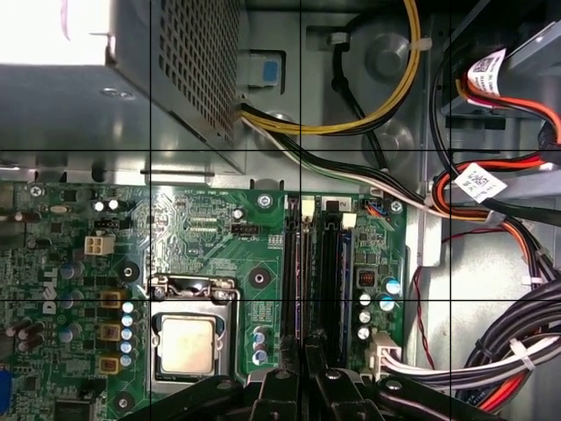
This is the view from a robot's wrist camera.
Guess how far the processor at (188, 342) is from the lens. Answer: Close to 19.0 centimetres.
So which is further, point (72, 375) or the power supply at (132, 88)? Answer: That's point (72, 375).
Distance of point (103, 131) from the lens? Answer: I'd say 10.2 centimetres.
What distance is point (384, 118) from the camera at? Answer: It's about 16.3 centimetres away.
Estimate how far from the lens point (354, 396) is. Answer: 8.9 centimetres from the camera.
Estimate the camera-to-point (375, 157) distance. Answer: Its depth is about 20.3 centimetres.
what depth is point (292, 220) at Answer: 18.7 centimetres or so.
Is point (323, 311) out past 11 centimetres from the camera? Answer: Yes.
